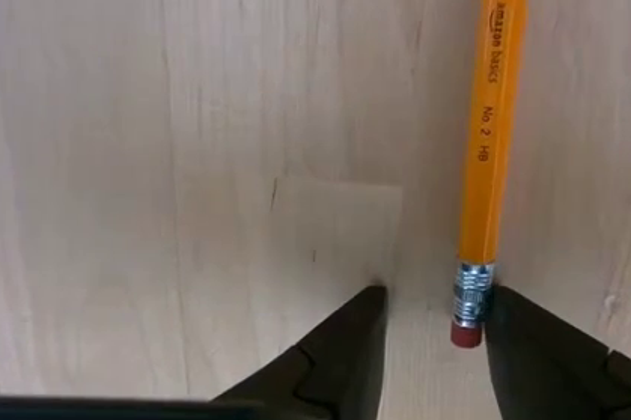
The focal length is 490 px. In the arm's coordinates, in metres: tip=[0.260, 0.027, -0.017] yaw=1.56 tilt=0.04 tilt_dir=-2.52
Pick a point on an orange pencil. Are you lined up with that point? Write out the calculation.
Orange pencil: pixel (500, 68)
Where the gripper would land: (427, 310)
Error right in the picture ≈ 0.009 m
Error up in the picture ≈ 0.052 m
Picture right, in the arm's axes = (cos(yaw), sin(yaw)) = (cos(1.56), sin(1.56)) = (0.011, 1.000)
Picture up, in the arm's axes = (-sin(yaw), cos(yaw)) = (-1.000, 0.011)
Move = error right × picture right + error up × picture up = 0.009 × (0.011, 1.000) + 0.052 × (-1.000, 0.011) = (-0.052, 0.010) m
Target = tip + move = (0.260, 0.027) + (-0.052, 0.010) = (0.208, 0.037) m
Distance to move = √((-0.052)² + 0.010²) = 0.053 m
Lined up (within 0.02 m)? 0.053 ≥ 0.02, so no
